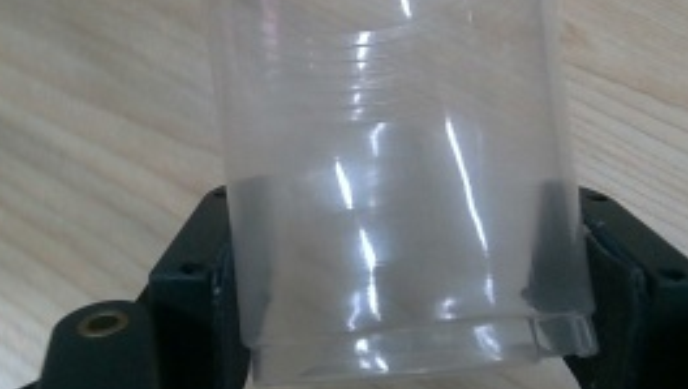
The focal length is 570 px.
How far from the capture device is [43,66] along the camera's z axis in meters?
0.169

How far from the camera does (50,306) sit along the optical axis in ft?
0.483

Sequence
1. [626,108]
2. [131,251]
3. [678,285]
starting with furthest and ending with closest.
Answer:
[626,108] → [131,251] → [678,285]

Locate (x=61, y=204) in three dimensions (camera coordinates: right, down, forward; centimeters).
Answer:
(-7.8, 0.3, 15.6)

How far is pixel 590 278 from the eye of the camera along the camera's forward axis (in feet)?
0.259

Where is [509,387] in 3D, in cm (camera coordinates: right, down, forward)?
(4.4, 5.2, 15.1)

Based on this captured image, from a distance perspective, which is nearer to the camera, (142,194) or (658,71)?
(142,194)

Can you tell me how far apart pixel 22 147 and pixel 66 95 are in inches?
0.77

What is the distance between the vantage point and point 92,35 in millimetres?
174

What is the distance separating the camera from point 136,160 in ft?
0.532

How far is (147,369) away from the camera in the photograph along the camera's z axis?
0.197 feet

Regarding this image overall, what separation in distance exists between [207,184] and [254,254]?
0.297 feet

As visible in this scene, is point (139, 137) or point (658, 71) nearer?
point (139, 137)

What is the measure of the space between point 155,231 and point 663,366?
0.126 metres

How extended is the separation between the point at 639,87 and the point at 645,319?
0.458 feet

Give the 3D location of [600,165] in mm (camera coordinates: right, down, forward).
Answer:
(79, -9, 175)

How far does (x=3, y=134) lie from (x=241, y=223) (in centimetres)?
12.0

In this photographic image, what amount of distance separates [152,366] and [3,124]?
13.3cm

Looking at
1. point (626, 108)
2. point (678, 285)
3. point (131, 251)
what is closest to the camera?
point (678, 285)

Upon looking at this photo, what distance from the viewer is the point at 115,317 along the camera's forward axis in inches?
2.70

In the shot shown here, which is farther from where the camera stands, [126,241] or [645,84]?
[645,84]

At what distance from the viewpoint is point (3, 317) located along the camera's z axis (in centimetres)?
14.6

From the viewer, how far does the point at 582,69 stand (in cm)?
18.6
